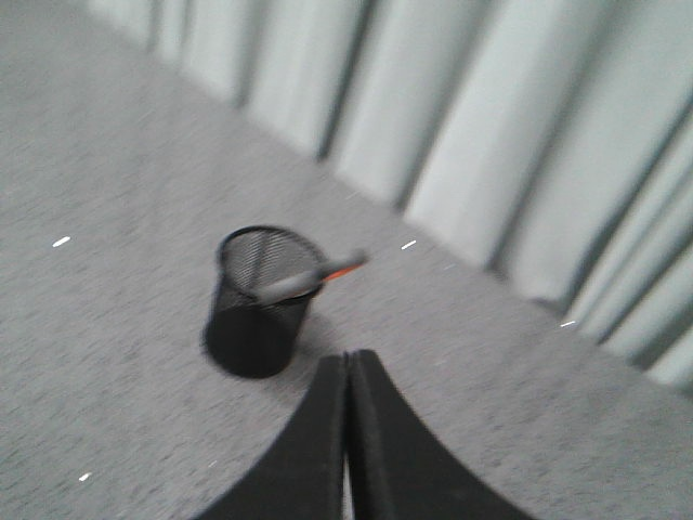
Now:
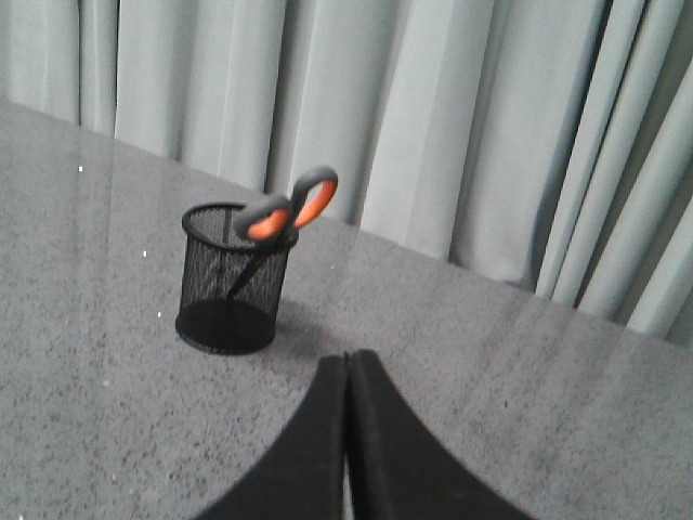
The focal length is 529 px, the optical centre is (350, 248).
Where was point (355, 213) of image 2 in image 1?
[405, 199]
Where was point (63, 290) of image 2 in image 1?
[106, 283]
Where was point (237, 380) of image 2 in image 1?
[248, 411]
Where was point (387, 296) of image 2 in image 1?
[413, 314]
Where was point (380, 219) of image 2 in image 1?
[427, 213]
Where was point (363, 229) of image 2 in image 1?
[408, 220]
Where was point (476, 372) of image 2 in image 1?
[480, 422]
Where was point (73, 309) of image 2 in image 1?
[112, 308]
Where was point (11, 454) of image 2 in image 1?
[42, 475]
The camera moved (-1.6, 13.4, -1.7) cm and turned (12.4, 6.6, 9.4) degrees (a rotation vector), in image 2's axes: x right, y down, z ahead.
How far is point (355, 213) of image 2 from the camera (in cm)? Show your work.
Match in image 1: (405, 199)
Lens distortion: small
Without the rotation = (405, 199) rotated by (-12.4, -6.6, -9.4) degrees = (345, 310)
Disparity in y = 310 − 213 = 97 px
Pixels from centre = 310 − 248 = 62 px
Depth = (focal length × move down − pixels from centre × move ahead) / disparity = (529 × 13.4 − 62 × (-1.7)) / 97 = (7088.6 − (-105.4)) / 97 = 7194 / 97 = 74.2 cm
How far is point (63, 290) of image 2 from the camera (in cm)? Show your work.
Match in image 1: (106, 283)
Lens distortion: small
Without the rotation = (106, 283) rotated by (-12.4, -6.6, -9.4) degrees = (33, 458)
Disparity in y = 458 − 290 = 168 px
Pixels from centre = 458 − 248 = 210 px
Depth = (focal length × move down − pixels from centre × move ahead) / disparity = (529 × 13.4 − 210 × (-1.7)) / 168 = (7088.6 − (-357)) / 168 = 7445.6 / 168 = 44.3 cm
